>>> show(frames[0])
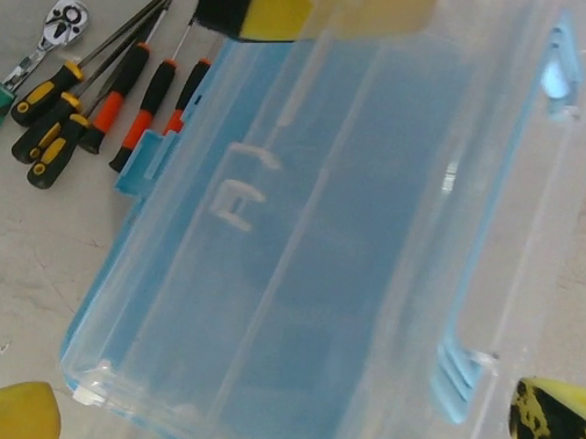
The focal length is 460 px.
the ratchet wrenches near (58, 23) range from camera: 34.8 cm
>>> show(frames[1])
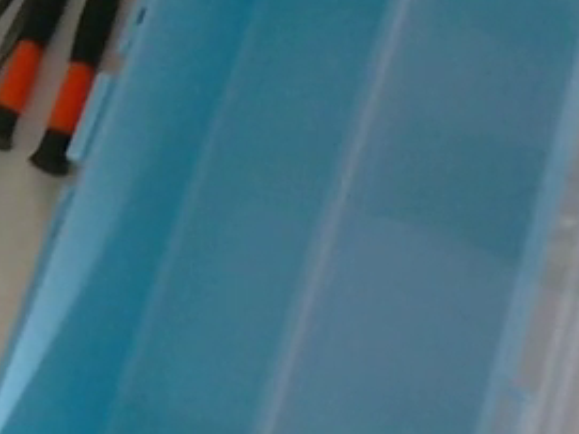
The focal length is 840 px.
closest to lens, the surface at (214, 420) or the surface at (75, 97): the surface at (214, 420)
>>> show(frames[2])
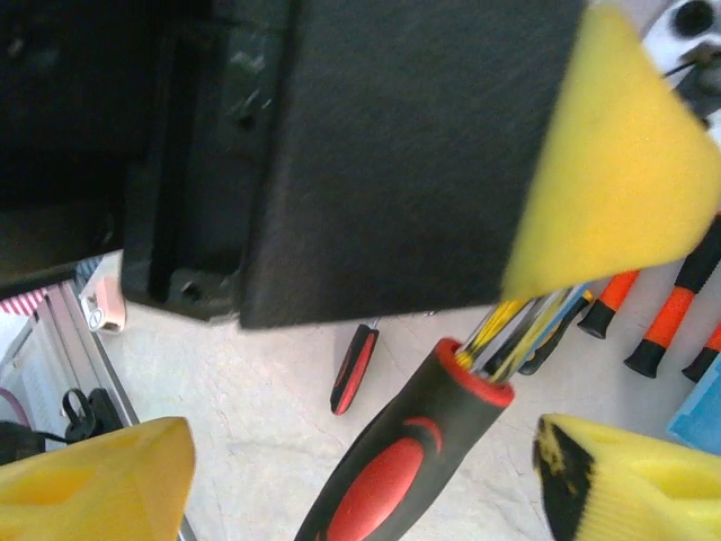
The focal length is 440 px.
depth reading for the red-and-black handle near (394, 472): 8.3 cm
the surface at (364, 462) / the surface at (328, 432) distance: 25.0 cm
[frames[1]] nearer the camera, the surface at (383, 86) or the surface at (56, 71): the surface at (383, 86)
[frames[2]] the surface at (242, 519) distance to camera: 34.0 cm
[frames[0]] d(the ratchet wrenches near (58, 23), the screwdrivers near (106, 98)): 6.9 cm
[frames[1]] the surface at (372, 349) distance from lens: 31.5 cm
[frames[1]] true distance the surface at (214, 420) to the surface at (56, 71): 17.6 cm
